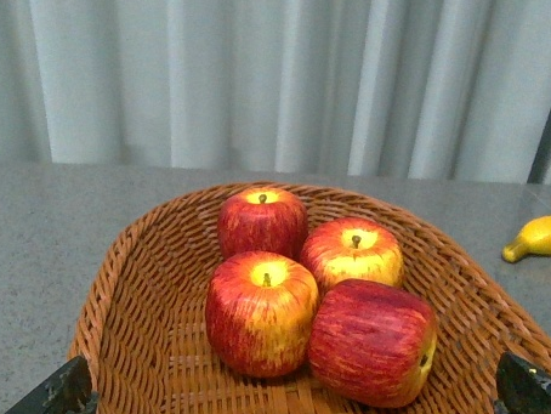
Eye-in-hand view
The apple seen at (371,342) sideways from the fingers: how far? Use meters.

Right 0.057 meters

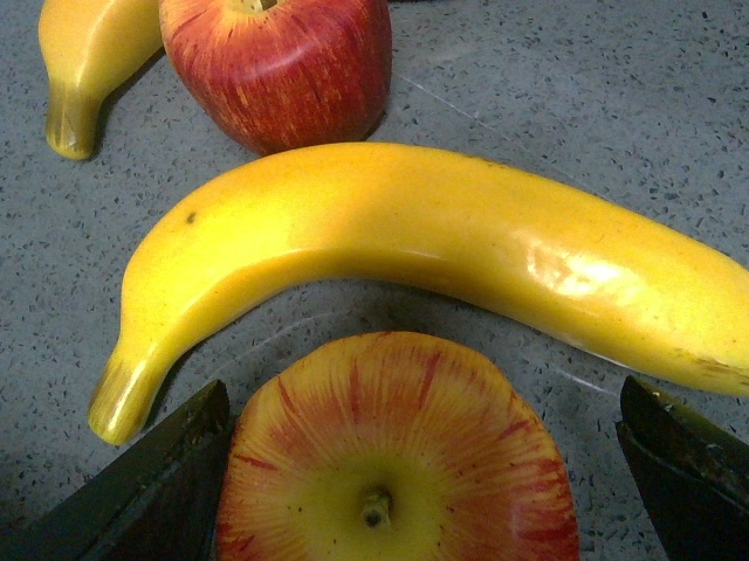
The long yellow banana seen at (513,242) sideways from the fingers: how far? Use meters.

Right 0.026 meters

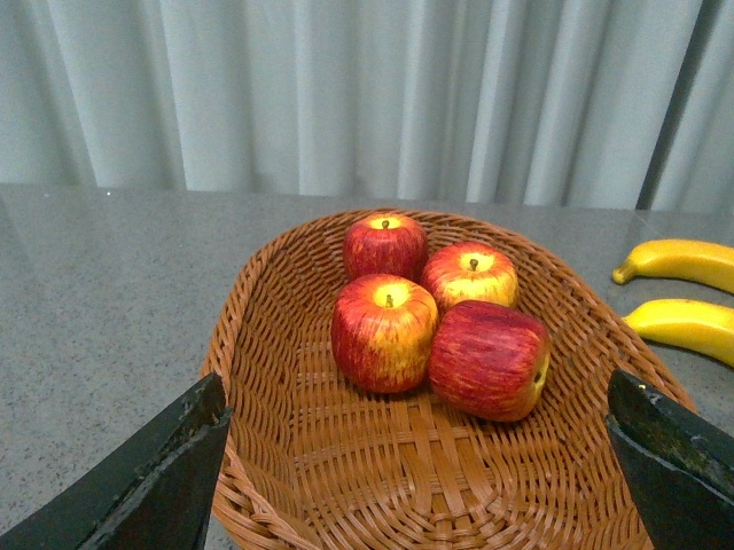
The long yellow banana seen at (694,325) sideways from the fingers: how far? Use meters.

Right 0.243 meters

